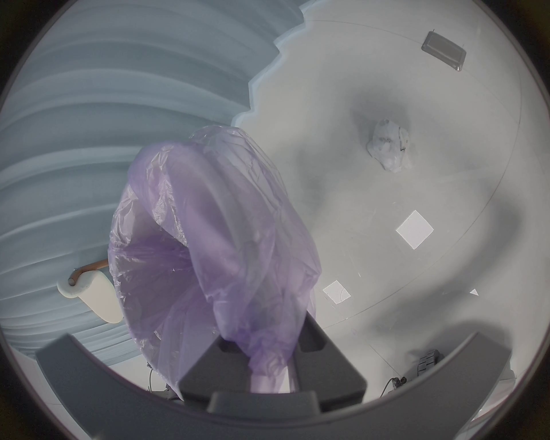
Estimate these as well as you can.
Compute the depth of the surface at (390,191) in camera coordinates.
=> 29.1 centimeters
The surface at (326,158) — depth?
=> 37.6 centimeters
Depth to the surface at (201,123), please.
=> 45.3 centimeters
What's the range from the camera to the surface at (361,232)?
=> 35.1 centimeters
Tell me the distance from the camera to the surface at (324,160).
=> 38.0 centimeters
